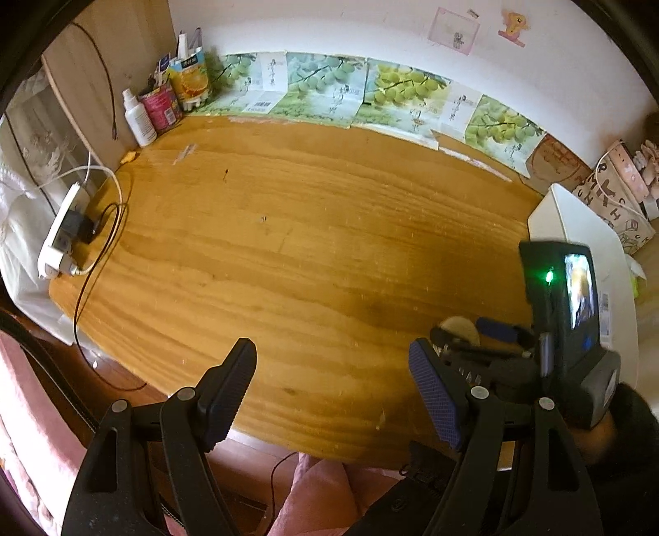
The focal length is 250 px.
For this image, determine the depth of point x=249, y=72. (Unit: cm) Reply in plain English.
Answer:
I'd say 37.3 cm.
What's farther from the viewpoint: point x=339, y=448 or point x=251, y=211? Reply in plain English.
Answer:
Point x=251, y=211 is further.
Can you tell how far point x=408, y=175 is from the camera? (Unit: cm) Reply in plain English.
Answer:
32.7 cm or so.
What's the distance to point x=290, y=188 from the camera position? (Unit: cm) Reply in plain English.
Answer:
About 30.5 cm from the camera.
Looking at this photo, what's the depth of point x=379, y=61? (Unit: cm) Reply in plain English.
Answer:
Maybe 31.2 cm.
